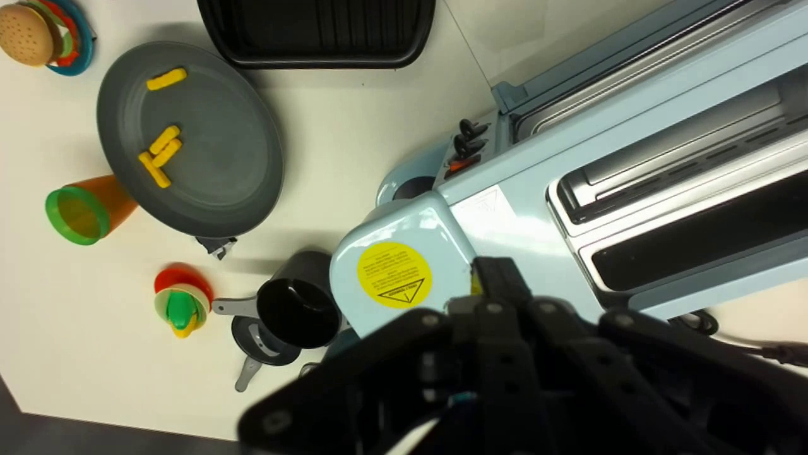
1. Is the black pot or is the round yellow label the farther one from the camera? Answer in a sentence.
I think the black pot.
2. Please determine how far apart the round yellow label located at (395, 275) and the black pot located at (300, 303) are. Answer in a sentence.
It's about 12.8 inches.
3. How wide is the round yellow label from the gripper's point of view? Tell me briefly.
About 2.5 inches, judging by the image.
